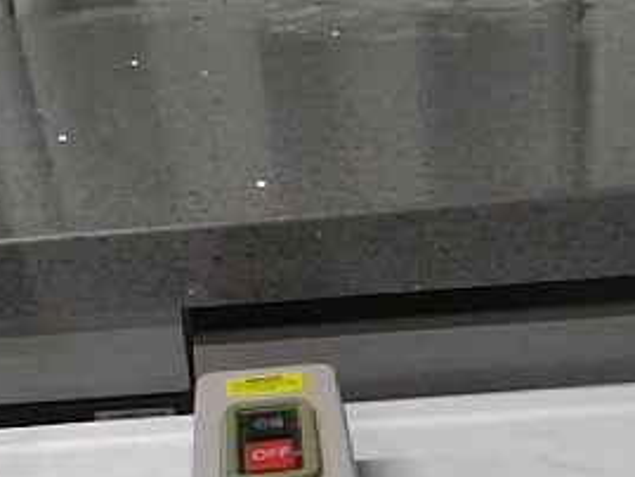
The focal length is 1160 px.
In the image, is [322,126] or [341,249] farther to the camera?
[322,126]

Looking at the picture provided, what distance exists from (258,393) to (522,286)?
0.147 meters

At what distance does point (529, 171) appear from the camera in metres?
0.536

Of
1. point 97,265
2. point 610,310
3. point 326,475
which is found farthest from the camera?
point 610,310

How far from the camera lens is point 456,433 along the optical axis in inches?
20.11

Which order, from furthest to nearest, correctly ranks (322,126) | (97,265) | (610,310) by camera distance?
1. (322,126)
2. (610,310)
3. (97,265)

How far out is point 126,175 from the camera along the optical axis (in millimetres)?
576

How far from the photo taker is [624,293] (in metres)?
0.537

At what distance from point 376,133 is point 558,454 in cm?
20.1

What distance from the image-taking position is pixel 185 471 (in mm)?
494

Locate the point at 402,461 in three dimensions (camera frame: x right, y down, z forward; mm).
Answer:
(35, 94, 493)

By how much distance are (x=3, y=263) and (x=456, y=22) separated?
472 millimetres

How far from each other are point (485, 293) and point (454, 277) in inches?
1.17

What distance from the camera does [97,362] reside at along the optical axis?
53.4cm

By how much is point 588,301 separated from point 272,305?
5.53 inches

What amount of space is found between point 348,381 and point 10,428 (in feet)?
0.534

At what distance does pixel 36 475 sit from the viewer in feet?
1.625

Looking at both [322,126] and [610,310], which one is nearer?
[610,310]

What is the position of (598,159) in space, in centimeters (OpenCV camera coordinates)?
(12.5, -3.5, 54.3)

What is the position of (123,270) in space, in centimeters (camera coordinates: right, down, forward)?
(-8.5, 1.4, 50.4)

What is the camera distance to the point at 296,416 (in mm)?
427

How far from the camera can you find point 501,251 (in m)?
0.507

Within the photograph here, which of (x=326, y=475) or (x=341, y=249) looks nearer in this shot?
(x=326, y=475)
